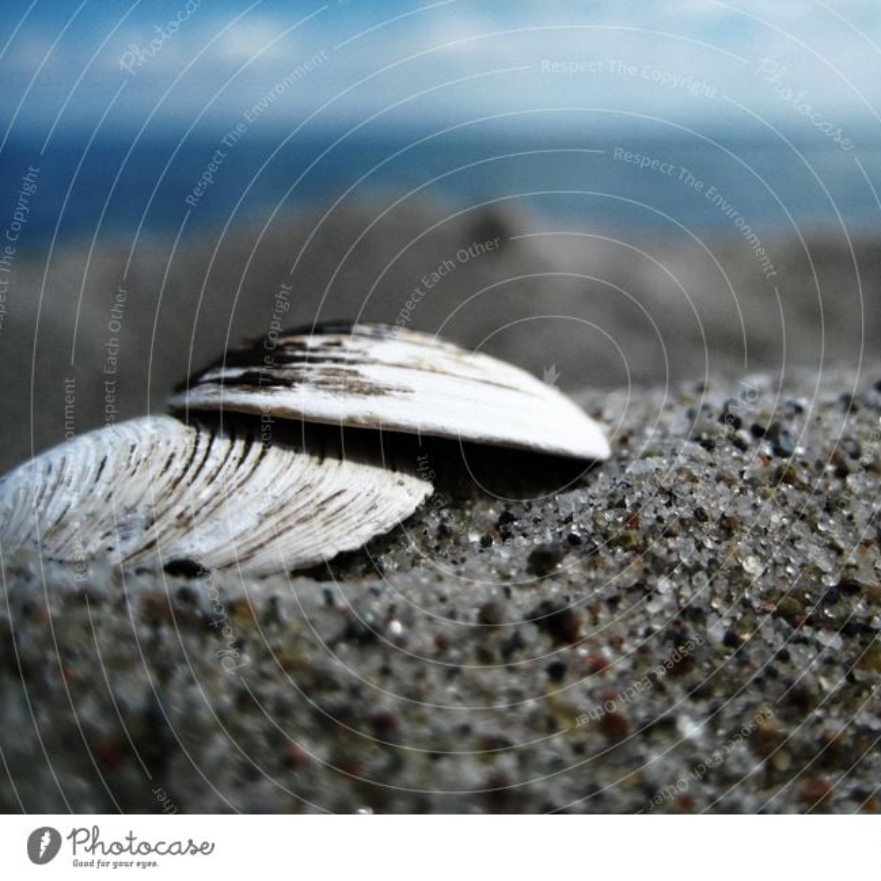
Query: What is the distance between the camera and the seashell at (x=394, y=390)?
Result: Roughly 8.2 centimeters
